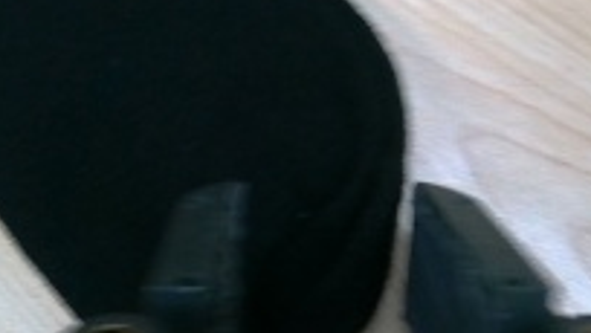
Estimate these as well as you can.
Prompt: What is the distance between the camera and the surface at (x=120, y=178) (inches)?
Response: roughly 4.8 in

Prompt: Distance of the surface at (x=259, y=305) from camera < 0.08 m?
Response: no

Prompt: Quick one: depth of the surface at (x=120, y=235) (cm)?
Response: roughly 11.8 cm

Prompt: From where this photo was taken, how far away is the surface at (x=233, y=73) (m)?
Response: roughly 0.122 m

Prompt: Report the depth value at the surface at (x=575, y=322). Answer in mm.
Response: roughly 70 mm

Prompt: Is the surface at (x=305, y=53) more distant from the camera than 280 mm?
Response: no

